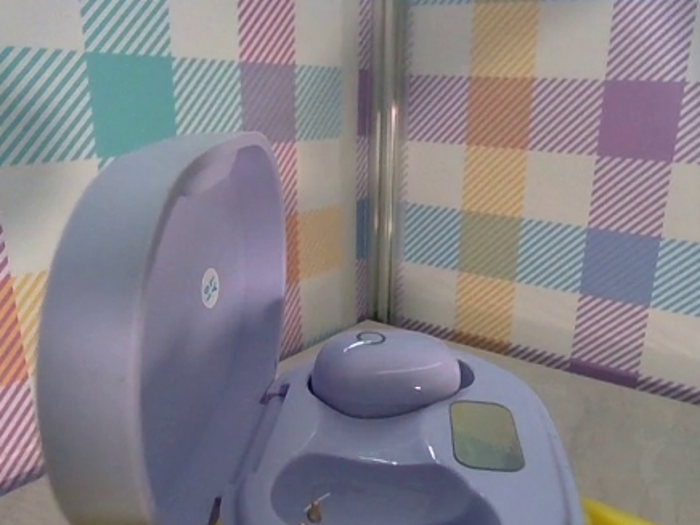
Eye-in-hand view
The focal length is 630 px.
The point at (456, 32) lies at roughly 82.6 centimetres from the camera.
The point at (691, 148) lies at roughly 68.6 centimetres from the camera.
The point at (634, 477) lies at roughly 52.7 centimetres from the camera.
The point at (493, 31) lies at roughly 79.6 centimetres from the camera.
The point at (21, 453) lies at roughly 54.9 centimetres from the camera.
